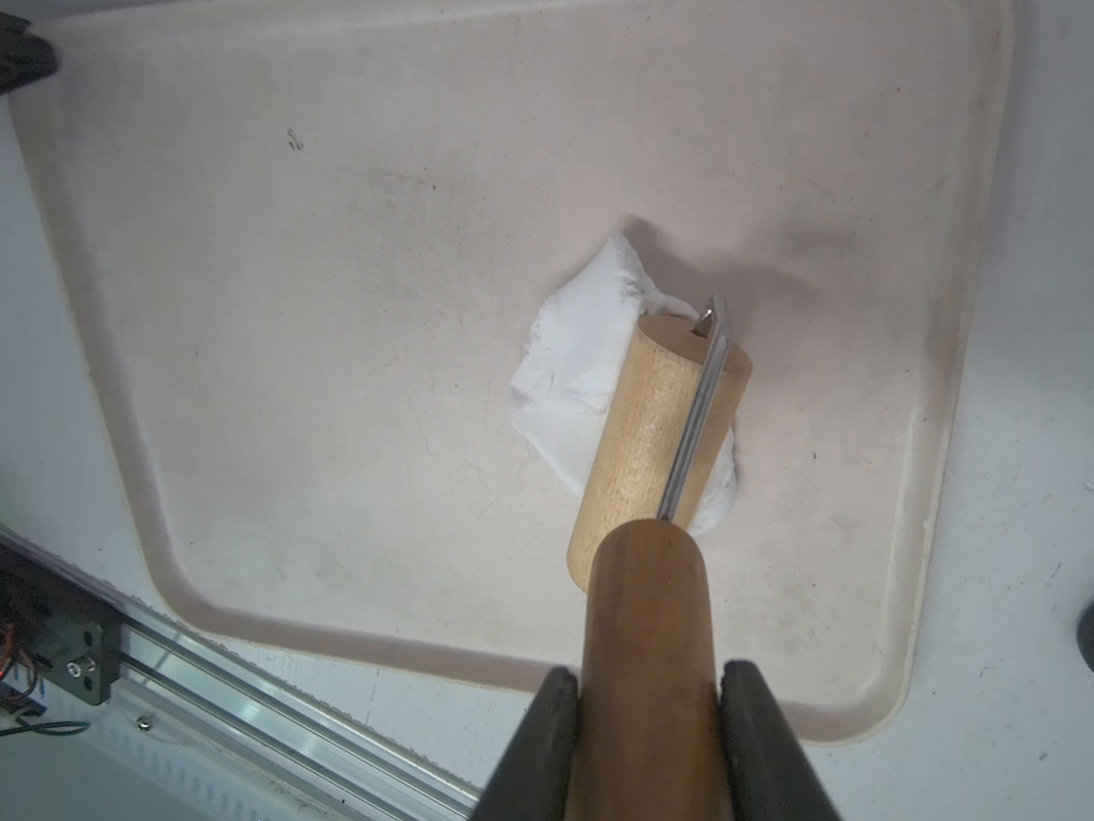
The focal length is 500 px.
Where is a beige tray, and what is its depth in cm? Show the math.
Location: (336, 316)
Endpoints: (39, 210), (964, 349)
Size in pixels = √((964 - 39)² + (349 - 210)²) = 935 px
Physical size ≈ 38.5 cm
Distance from the camera = focal length × physical size / size in pixels = 500 × 38.5 / 935 = 20.6 cm
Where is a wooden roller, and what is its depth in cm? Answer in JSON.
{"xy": [652, 425], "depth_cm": 15.2}
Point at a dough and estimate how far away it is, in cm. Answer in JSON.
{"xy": [571, 364], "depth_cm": 18.4}
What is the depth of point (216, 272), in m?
0.216
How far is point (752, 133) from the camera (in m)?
0.161
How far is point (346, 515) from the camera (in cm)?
23.8
